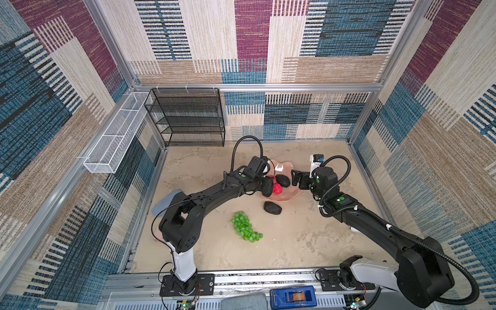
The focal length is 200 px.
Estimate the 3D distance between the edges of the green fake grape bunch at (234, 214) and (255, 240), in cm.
14.3
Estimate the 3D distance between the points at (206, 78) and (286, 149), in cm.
59.6
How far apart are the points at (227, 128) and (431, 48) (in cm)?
94.6
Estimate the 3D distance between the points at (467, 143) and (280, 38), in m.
0.732
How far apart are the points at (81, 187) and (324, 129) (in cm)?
120.8
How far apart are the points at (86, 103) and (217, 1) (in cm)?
59.2
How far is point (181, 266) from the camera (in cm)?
58.1
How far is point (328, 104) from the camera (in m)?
1.087
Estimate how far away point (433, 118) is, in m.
0.702
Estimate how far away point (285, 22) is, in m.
0.763
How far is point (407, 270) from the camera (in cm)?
42.1
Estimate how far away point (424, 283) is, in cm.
40.9
